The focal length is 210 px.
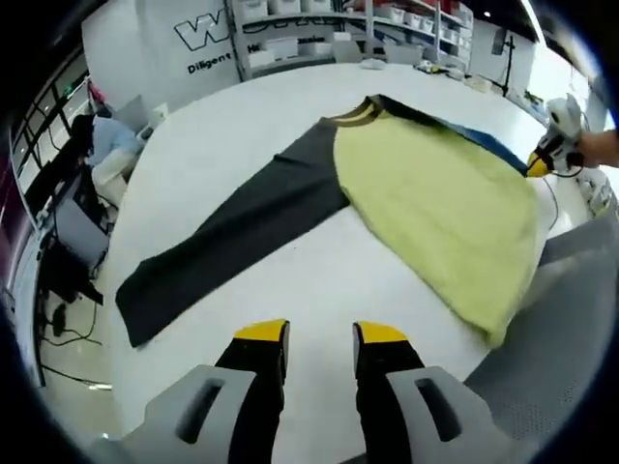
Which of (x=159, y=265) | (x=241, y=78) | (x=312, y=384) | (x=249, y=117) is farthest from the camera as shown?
(x=241, y=78)

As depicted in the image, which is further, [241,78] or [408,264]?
[241,78]

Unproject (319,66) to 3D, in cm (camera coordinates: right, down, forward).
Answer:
(3.5, -92.0, 86.7)

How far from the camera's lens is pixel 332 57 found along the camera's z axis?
65.87 inches

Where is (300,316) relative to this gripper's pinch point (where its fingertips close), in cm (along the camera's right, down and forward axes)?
(-0.9, 2.2, 4.0)

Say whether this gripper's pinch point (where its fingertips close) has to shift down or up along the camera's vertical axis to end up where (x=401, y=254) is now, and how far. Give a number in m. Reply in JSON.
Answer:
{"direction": "up", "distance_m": 0.028}

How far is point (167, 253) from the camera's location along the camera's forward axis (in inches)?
7.11

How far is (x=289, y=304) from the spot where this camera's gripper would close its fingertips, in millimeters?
53

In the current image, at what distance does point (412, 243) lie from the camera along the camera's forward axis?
0.195 m

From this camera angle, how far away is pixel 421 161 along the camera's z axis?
0.273 metres

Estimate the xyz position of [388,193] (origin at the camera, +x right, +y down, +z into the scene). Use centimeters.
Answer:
(9.2, -4.6, 23.7)

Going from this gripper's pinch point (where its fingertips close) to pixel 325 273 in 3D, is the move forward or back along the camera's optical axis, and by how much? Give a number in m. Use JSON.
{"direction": "forward", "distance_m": 0.062}

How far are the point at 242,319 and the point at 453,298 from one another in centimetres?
19.8

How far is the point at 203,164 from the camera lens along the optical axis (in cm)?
32.2

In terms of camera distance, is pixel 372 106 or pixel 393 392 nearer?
pixel 393 392

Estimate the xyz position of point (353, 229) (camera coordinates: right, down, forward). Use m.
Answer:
(0.042, -0.002, 0.212)

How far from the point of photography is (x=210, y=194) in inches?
10.56

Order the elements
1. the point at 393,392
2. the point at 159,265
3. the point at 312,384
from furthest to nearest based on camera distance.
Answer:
the point at 159,265
the point at 312,384
the point at 393,392

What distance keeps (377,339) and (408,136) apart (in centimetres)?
35.3

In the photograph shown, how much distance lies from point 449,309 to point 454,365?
5.5 cm

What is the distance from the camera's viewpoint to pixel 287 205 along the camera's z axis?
0.777ft

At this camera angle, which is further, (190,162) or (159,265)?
(190,162)

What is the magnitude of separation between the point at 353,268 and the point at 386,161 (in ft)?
0.574

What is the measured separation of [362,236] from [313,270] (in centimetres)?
6.1

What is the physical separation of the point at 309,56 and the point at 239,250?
7.744ft

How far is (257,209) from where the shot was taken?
22.4 centimetres

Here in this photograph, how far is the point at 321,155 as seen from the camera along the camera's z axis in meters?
0.287
